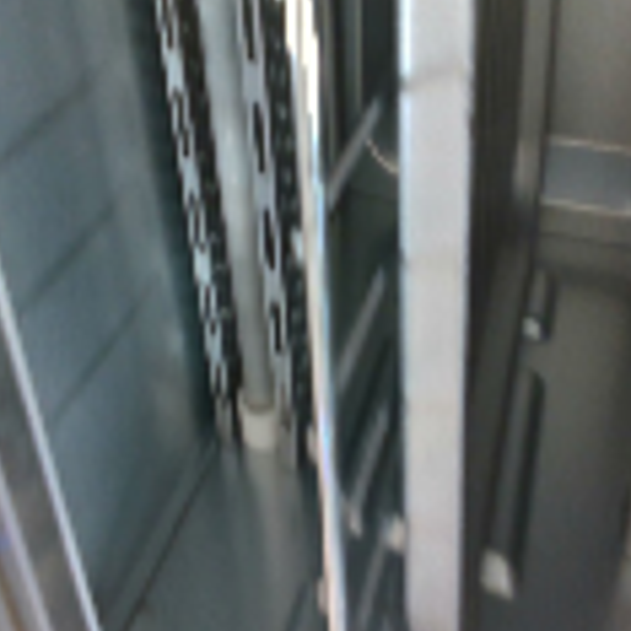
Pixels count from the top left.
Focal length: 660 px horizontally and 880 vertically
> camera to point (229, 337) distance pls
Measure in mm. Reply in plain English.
The range from the camera to point (229, 337) is 212mm.
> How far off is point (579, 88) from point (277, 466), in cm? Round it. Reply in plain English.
Point (277, 466) and point (579, 88) sit about 18cm from each other.
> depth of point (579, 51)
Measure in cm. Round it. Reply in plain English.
Point (579, 51) appears at a camera distance of 28cm.
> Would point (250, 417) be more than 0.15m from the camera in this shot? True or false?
True
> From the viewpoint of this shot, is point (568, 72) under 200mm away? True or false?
False
